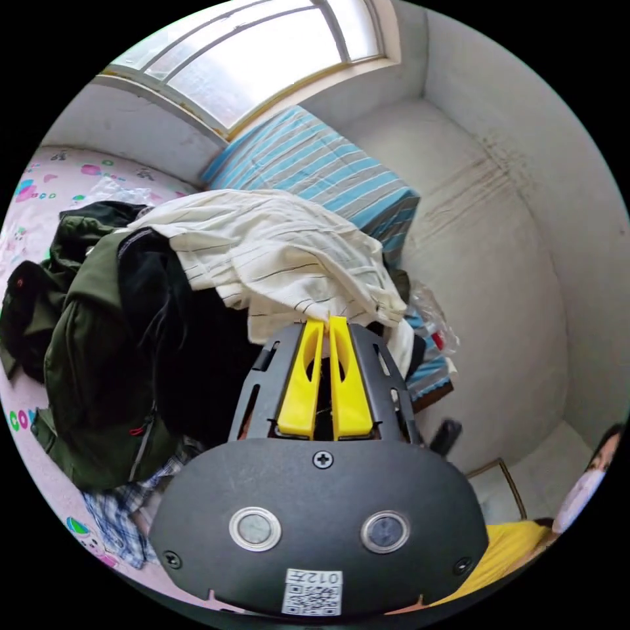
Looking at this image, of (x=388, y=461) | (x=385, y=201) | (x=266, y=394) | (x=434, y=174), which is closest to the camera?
(x=388, y=461)

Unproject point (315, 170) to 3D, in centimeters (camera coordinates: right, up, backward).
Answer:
(-1.5, 71.2, -70.5)

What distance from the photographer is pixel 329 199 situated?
0.702 metres

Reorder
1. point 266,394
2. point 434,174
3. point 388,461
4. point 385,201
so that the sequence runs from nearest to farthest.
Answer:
point 388,461 → point 266,394 → point 385,201 → point 434,174

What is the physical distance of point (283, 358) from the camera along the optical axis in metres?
0.087

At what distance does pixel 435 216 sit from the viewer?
984 millimetres

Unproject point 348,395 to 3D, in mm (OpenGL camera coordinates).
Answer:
(13, -31, -73)

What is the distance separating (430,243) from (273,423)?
136.1cm

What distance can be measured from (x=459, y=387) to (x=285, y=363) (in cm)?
158.4

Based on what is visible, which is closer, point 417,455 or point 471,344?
point 417,455

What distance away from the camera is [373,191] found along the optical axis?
24.94 inches

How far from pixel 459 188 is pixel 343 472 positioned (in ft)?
5.324

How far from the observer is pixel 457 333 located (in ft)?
3.506

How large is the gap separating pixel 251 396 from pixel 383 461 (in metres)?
0.056

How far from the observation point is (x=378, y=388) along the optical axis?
0.244ft

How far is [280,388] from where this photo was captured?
7.3 centimetres

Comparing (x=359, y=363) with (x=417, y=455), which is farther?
(x=359, y=363)

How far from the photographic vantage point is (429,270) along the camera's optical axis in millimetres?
1079

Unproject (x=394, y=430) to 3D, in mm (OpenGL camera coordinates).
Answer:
(29, -41, -59)

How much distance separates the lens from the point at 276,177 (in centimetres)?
75.9

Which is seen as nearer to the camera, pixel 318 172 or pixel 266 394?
pixel 266 394

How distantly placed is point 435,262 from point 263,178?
1164 millimetres

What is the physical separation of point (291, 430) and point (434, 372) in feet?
2.781
